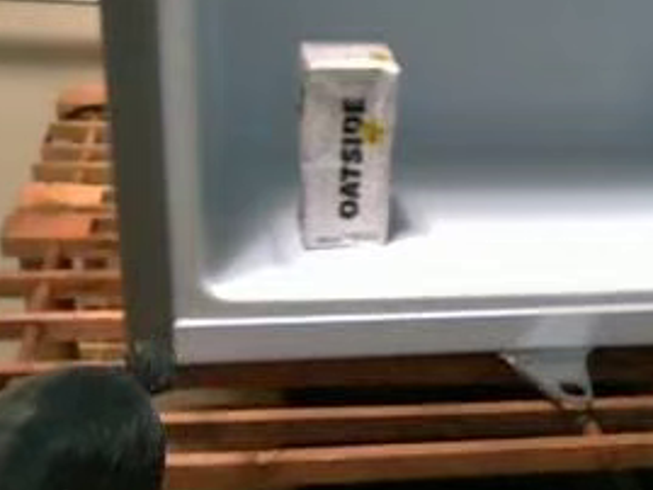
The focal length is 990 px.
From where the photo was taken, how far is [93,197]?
2.034 ft

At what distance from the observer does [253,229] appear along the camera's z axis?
0.516 m

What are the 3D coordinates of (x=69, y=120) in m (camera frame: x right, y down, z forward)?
(-0.193, -0.093, 0.759)

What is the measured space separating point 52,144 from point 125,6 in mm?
343

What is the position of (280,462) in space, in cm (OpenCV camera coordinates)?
(-2.0, 9.4, 42.2)

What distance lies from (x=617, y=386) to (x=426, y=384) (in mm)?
99

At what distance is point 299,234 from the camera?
51.5 cm

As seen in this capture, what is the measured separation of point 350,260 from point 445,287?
0.168 ft

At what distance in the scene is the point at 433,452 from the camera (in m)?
0.427

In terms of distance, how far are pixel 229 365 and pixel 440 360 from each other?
0.338 feet

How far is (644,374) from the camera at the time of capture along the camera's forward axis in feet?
1.601

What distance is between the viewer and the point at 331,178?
0.488 metres

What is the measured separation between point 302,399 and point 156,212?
11.9 centimetres

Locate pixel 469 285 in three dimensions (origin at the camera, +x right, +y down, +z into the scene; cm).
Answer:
(7.1, 2.0, 48.2)

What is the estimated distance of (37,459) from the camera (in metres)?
0.075

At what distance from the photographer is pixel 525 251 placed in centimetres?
51.1

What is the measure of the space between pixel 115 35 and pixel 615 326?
270 millimetres

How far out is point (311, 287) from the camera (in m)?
0.474
